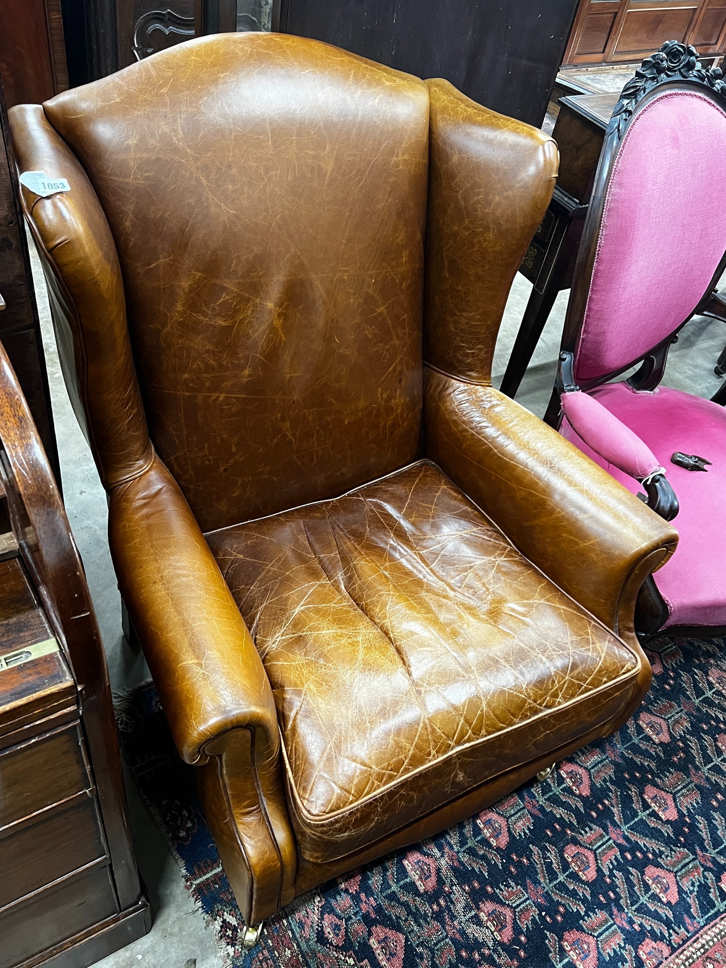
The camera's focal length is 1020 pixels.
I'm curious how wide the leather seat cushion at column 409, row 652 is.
The true width of the leather seat cushion at column 409, row 652 is 0.55m.
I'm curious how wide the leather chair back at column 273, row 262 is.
The true width of the leather chair back at column 273, row 262 is 0.76m.
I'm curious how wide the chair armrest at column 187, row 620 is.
The true width of the chair armrest at column 187, row 620 is 0.12m.
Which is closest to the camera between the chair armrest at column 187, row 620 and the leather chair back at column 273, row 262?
Between the chair armrest at column 187, row 620 and the leather chair back at column 273, row 262, the one that comes first in depth is the chair armrest.
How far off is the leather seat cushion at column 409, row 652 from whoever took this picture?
The leather seat cushion at column 409, row 652 appears at a camera distance of 1.41m.
